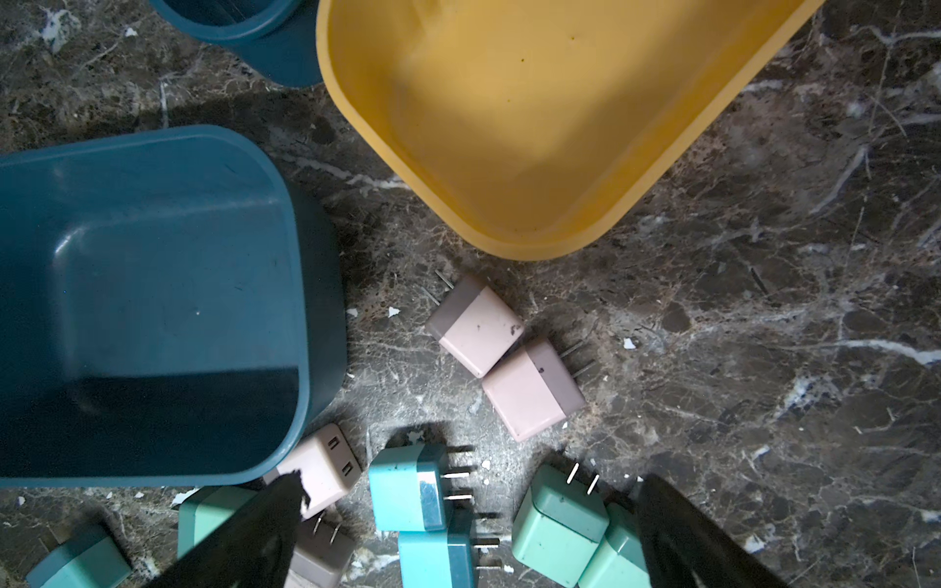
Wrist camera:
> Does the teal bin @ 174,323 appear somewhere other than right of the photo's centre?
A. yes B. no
A
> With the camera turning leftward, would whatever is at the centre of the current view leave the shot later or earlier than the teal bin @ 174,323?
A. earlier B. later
A
